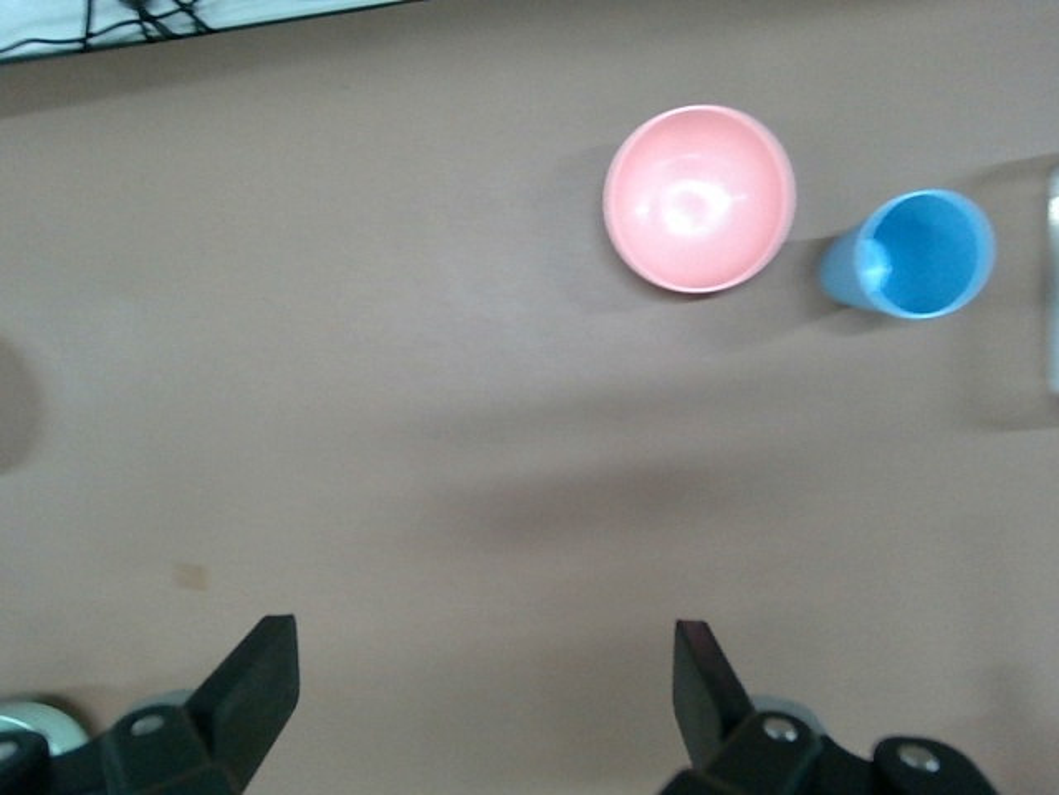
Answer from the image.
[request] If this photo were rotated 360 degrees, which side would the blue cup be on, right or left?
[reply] right
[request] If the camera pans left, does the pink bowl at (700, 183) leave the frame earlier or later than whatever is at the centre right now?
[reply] earlier
